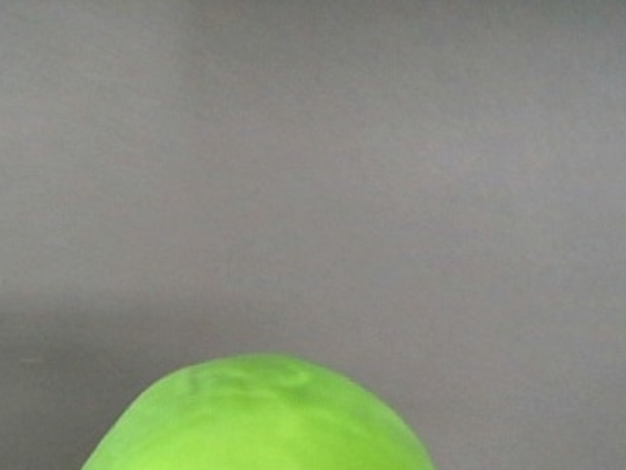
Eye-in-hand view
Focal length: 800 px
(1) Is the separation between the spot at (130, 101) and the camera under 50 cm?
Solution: yes
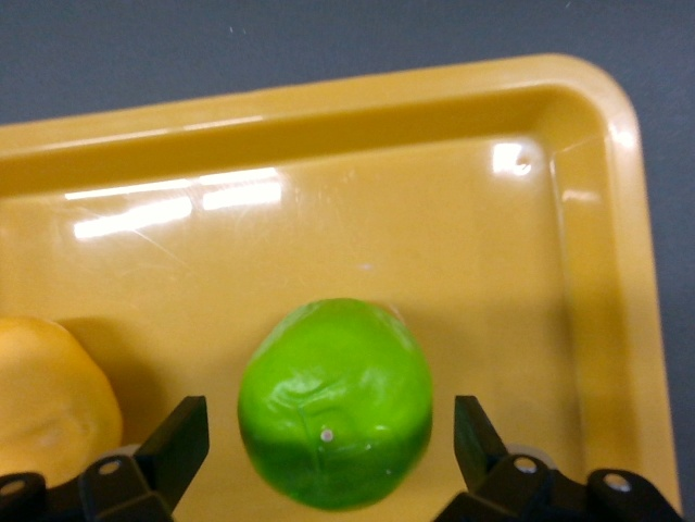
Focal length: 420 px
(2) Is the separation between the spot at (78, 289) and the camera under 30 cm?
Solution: yes
